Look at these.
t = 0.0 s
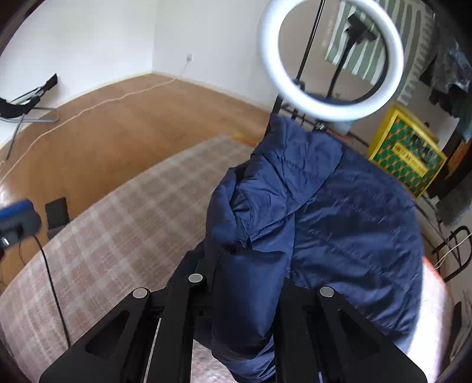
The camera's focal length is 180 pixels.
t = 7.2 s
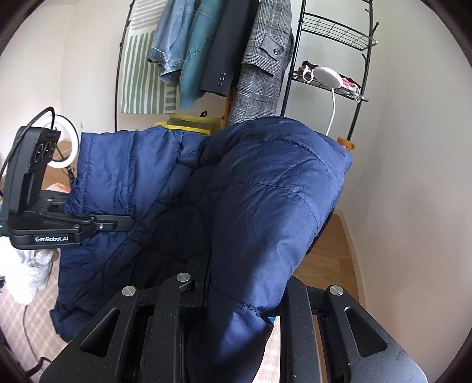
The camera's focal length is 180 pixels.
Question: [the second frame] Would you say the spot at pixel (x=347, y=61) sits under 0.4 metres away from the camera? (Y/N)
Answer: N.

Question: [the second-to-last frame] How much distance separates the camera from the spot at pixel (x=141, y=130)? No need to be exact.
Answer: 0.87 metres.

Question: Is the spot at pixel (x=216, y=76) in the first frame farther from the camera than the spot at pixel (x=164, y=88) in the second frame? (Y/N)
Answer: Y.

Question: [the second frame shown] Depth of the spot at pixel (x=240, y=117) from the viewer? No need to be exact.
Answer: 0.58 metres.

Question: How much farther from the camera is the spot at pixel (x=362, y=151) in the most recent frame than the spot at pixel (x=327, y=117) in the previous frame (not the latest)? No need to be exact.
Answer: 0.76 metres.

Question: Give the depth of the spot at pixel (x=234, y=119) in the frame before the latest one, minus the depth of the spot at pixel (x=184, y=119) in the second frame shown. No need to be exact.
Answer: 0.21 metres.

